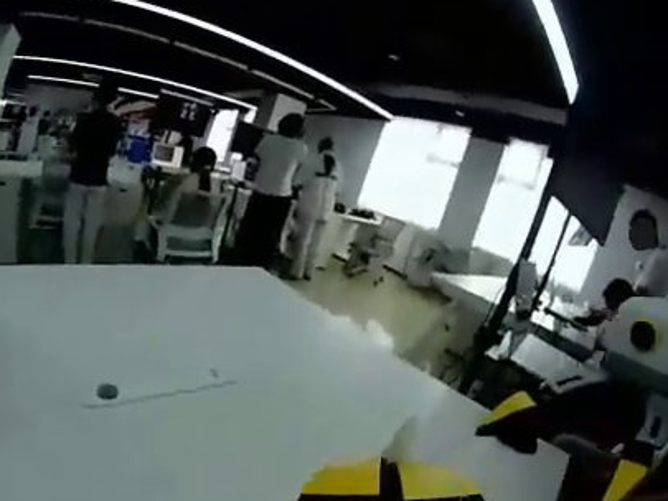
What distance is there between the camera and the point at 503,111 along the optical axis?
370.5cm

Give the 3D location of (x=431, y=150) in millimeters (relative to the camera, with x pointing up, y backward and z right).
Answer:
(1649, -5357, 1519)

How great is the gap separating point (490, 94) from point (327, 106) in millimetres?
3757

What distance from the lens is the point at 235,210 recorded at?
4.12 meters

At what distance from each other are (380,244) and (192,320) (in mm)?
4266

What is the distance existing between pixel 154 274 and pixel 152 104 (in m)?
6.07

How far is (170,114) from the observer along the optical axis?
2.97 metres

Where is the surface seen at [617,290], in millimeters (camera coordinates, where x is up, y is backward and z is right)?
(-166, -1373, 1467)

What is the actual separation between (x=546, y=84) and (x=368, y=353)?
12.091 feet

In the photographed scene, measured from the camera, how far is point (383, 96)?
520.6cm

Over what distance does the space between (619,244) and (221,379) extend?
470.3 cm

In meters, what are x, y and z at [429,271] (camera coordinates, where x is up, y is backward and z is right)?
(-0.284, -4.850, 1.360)

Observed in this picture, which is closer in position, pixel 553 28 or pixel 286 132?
pixel 553 28

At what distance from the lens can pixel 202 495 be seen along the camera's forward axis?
1.095 ft

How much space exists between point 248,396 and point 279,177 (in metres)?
2.39

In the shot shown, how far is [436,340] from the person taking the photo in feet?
10.65

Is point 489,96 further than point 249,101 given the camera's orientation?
No

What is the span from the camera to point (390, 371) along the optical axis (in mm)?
801

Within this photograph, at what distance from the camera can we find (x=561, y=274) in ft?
12.50

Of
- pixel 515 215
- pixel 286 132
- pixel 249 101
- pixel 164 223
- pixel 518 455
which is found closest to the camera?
pixel 518 455

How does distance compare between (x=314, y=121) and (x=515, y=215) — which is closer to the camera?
(x=515, y=215)

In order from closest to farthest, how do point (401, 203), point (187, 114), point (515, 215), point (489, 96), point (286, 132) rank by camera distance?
point (286, 132) < point (187, 114) < point (489, 96) < point (515, 215) < point (401, 203)

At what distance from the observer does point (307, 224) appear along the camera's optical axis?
3725mm
